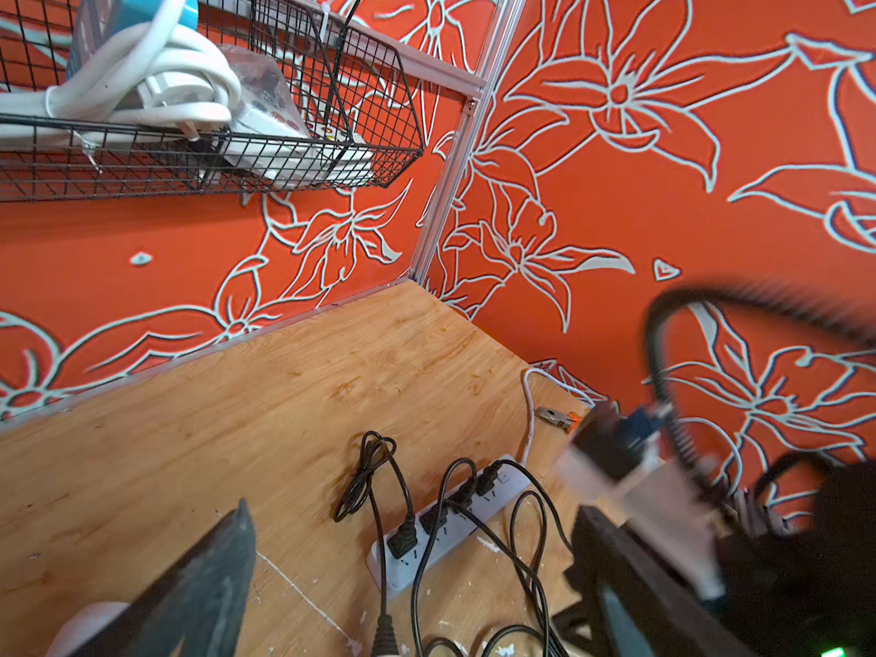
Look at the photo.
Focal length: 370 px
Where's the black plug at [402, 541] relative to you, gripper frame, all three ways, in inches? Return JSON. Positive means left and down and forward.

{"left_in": 0.3, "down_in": 10.3, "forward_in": 6.7}

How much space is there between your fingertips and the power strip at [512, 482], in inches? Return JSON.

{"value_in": 17.6}

